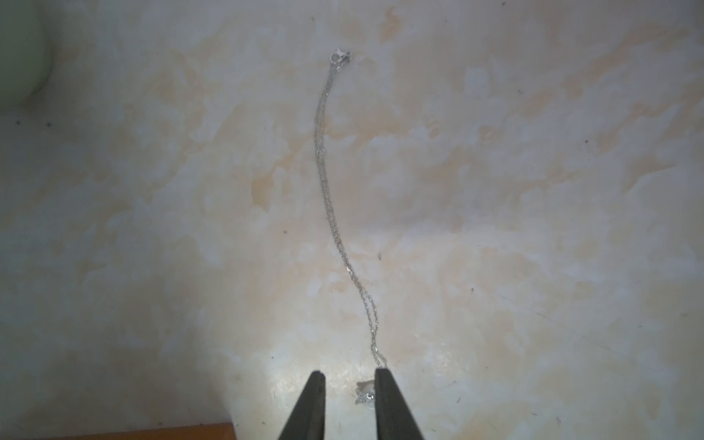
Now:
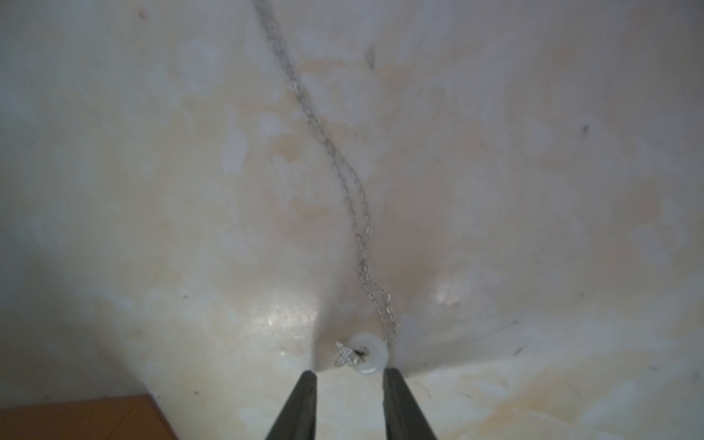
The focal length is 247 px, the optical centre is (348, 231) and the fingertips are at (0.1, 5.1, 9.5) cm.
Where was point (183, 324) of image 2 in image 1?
[267, 374]
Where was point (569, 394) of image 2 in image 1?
[491, 430]
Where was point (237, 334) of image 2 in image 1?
[298, 382]
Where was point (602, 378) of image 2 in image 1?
[508, 419]
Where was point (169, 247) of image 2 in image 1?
[271, 329]
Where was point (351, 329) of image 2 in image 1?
[365, 382]
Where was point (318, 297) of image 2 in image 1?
[347, 362]
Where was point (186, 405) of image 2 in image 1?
[254, 432]
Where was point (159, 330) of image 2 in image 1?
[251, 377]
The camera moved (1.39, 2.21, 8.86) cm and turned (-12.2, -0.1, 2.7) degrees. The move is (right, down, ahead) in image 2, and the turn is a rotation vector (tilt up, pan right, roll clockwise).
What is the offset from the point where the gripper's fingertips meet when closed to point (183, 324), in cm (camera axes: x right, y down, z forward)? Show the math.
Match in image 1: (267, 374)
Lens distortion: small
With the camera's turn undone = (267, 374) rotated by (12.2, 0.1, -2.7) degrees = (280, 314)
Shift in x = 280 - 183 = 97 px
Pixels from centre = 280 - 348 = -68 px
Depth = (focal length * move right - pixels from centre * move ahead) / shift = (247 * 1.39 - (-68) * 8.86) / 97 = (343.33 - (-602.48)) / 97 = 945.81 / 97 = 9.8 cm
Right of the camera: about -6.5 cm
Down from the camera: about 3.4 cm
From the fingertips = (right, down, depth) - fingertips = (-6.5, 3.4, 9.8) - (0.1, 5.1, 9.5) = (-6.6, -1.7, 0.3) cm
Between the fingers? no
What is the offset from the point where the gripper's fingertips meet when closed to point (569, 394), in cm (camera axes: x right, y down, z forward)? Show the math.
Match in image 1: (491, 430)
Lens distortion: small
With the camera's turn undone = (491, 430) rotated by (12.2, 0.1, -2.7) degrees = (480, 349)
Shift in x = 480 - 569 = -89 px
Pixels from centre = 480 - 348 = 132 px
Depth = (focal length * move right - pixels from centre * move ahead) / shift = (247 * 1.39 - 132 * 8.86) / (-89) = (343.33 - 1169.52) / (-89) = -826.19 / (-89) = 9.3 cm
Right of the camera: about 8.4 cm
Down from the camera: about 5.7 cm
From the fingertips = (right, down, depth) - fingertips = (8.4, 5.7, 9.3) - (0.1, 5.1, 9.5) = (8.3, 0.6, -0.2) cm
Between the fingers? no
